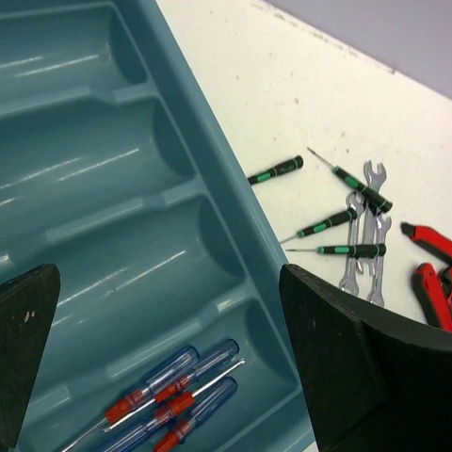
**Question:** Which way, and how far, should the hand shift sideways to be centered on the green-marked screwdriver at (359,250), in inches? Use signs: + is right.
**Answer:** +9.6

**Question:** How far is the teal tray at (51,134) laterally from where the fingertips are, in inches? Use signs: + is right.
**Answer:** -5.0

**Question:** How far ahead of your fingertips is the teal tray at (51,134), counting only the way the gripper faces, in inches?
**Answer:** 9.0

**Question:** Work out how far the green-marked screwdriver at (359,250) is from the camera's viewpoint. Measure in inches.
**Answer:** 19.3

